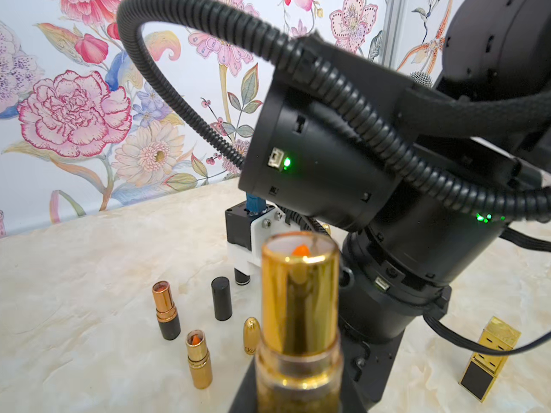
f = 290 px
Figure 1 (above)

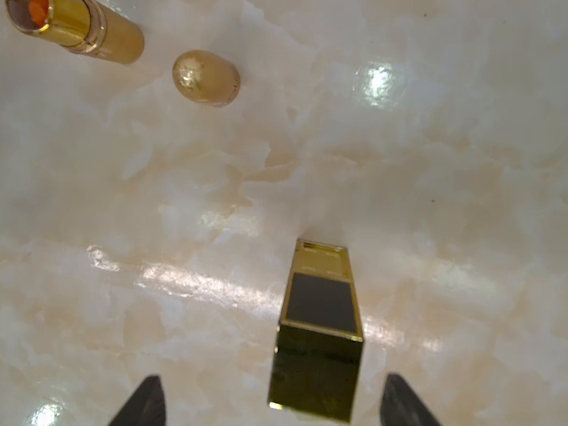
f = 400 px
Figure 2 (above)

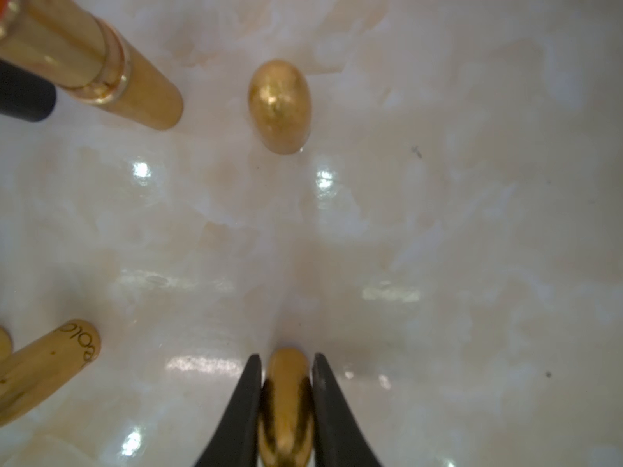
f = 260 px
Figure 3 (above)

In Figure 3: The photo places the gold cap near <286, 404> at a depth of 0.076 m.
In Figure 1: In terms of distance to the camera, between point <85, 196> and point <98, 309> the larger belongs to point <85, 196>.
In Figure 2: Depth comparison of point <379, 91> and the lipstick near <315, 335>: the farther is point <379, 91>.
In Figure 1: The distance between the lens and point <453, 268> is 0.116 m.
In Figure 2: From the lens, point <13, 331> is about 0.201 m away.
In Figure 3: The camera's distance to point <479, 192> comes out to 0.104 m.
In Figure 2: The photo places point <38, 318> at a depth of 0.198 m.
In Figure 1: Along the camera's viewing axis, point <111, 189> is 0.584 m out.
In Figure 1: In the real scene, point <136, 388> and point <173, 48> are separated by 0.508 m, point to point.
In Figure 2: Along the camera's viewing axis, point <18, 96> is 0.178 m out.
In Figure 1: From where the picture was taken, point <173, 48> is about 0.543 m away.
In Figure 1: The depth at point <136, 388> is 0.283 m.
